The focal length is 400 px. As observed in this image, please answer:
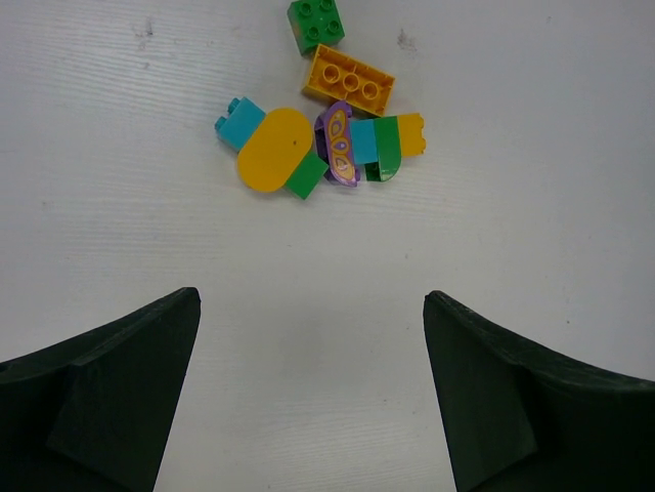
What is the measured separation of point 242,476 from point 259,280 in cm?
18.0

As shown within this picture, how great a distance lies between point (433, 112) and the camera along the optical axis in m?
0.336

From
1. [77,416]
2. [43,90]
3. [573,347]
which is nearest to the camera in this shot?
[77,416]

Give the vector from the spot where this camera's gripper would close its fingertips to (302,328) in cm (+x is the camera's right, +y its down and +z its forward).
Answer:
(-1.2, 4.8, 19.2)

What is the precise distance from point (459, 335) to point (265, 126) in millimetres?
213

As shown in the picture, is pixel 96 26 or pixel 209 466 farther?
pixel 209 466

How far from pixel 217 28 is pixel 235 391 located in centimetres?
28.2

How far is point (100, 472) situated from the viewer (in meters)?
0.085

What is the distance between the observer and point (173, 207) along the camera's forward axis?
29.8 centimetres

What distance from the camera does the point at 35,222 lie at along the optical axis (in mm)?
276

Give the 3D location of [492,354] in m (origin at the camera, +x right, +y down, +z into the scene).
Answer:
(0.037, 0.022, 0.087)

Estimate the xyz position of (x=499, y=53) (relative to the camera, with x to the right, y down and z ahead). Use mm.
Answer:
(153, -171, 342)

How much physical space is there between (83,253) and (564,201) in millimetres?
425

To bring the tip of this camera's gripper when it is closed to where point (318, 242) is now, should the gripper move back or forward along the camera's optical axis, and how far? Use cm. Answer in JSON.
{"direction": "forward", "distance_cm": 18.2}

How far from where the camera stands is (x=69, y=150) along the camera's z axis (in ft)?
0.898

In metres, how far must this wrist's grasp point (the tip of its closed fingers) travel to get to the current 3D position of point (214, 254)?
0.182

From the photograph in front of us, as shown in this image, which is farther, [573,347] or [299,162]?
[573,347]

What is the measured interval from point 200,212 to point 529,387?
0.891 ft

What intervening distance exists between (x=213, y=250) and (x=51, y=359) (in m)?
0.233

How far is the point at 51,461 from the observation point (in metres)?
0.071

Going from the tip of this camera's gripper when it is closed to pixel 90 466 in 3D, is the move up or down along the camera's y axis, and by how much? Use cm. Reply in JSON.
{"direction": "down", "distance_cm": 2.7}

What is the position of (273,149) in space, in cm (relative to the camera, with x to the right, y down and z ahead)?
(-3.5, -7.2, 27.9)

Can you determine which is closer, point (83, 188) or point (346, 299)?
point (83, 188)

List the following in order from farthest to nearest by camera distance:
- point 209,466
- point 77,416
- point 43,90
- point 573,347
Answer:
point 573,347 > point 209,466 > point 43,90 > point 77,416

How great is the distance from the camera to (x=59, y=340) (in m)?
0.294

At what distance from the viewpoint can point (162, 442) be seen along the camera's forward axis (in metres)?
0.118

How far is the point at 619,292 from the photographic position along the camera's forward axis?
0.428 metres
